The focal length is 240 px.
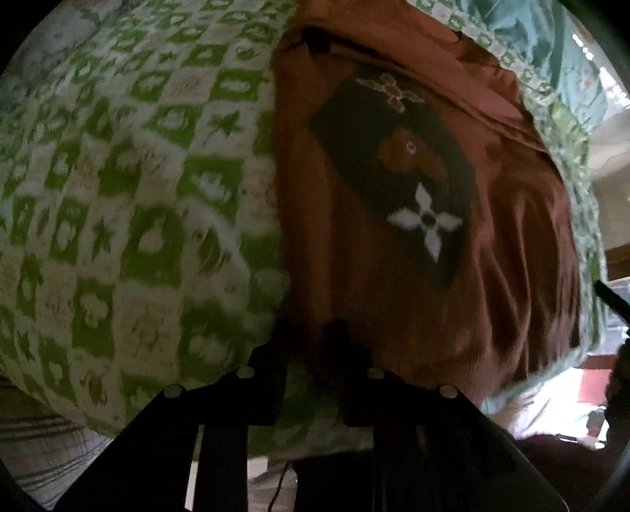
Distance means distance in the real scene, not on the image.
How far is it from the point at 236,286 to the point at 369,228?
8.5cm

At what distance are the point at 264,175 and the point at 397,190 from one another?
0.09 m

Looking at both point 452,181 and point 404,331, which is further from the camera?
point 452,181

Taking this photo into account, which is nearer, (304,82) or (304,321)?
(304,321)

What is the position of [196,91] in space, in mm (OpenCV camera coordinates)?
(-87, -133, 136)

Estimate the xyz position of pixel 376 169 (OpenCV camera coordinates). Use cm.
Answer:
(4.5, -6.5, 15.4)

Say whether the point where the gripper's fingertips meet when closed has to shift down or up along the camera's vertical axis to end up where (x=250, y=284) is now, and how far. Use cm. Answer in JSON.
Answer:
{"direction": "up", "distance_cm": 2.5}

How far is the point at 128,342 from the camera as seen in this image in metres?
0.10

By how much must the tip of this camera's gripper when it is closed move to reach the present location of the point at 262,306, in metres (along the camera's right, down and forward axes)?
(-0.025, -0.013, -0.007)

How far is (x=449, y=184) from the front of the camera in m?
0.17

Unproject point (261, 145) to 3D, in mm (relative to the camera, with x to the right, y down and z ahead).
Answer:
(-32, -77, 142)

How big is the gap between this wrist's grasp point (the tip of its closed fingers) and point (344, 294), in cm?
2.7

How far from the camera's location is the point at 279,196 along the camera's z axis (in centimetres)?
13.7

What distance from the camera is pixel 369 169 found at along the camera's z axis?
153 millimetres

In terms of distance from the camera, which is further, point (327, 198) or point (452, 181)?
point (452, 181)

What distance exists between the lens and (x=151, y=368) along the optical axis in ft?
0.32

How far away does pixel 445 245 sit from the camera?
0.515 feet

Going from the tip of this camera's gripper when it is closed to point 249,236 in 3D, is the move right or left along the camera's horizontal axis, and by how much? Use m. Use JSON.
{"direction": "left", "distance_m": 0.032}

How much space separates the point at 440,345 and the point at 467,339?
29 mm

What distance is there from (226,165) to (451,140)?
8.09 inches

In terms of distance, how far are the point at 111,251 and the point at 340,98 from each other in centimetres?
19.2

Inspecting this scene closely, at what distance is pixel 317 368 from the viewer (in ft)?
0.40

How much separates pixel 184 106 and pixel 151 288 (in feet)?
0.43

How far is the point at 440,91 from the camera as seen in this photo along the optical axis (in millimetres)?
195

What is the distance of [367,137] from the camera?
0.515 ft
